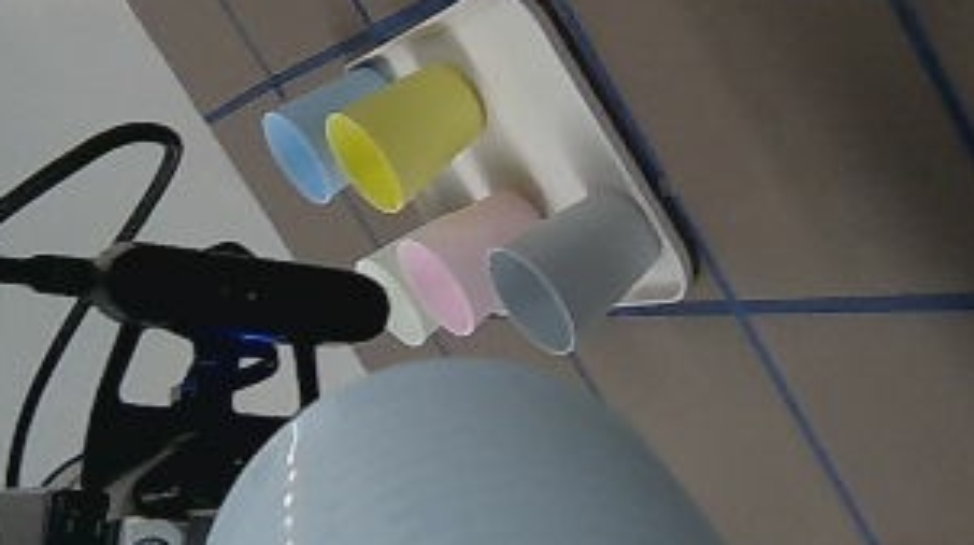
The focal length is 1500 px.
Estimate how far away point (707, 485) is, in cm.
105.4
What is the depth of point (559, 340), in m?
0.897
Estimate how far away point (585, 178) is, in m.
0.920
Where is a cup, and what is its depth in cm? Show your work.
Position in the image: (395, 143)
Endpoints: (350, 177), (462, 75)
Span in the image = sqrt((462 - 350)**2 + (177 - 75)**2) = 151 px
Physical span ~ 9.9 cm
Distance from the camera = focal length * physical span / span in the image = 1500 * 9.9 / 151 = 98.3 cm
